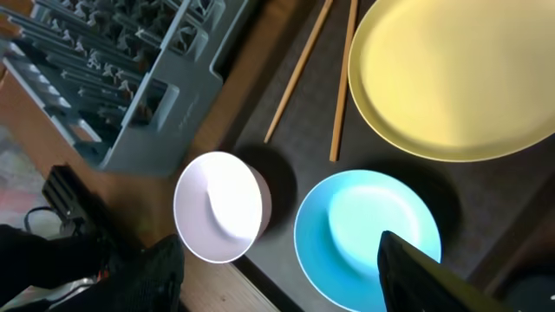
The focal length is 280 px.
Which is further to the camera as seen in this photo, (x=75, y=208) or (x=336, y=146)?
(x=75, y=208)

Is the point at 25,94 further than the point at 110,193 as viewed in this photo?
Yes

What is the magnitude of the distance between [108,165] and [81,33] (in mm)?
337

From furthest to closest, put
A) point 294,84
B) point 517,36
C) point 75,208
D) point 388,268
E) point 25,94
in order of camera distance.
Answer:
point 25,94, point 75,208, point 294,84, point 517,36, point 388,268

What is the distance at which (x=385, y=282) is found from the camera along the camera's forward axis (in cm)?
8.1

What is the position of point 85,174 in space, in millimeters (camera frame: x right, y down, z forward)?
(-337, 35, 496)

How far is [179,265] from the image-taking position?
96 mm

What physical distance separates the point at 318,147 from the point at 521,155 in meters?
0.17

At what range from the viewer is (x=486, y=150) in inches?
9.26

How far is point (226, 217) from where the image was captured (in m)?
0.35

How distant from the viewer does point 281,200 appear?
322 mm

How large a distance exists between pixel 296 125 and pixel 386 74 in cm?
10.7

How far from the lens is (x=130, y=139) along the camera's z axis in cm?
31.9

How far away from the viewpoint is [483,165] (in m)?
0.24

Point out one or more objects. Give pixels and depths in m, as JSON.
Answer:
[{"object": "blue bowl", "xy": [355, 225], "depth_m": 0.280}, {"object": "white bowl", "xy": [221, 205], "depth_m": 0.357}]

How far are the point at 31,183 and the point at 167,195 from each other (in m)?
0.75

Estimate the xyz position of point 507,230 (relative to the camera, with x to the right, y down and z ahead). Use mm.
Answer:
(192, 62, 230)

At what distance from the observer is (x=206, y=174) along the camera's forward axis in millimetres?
341
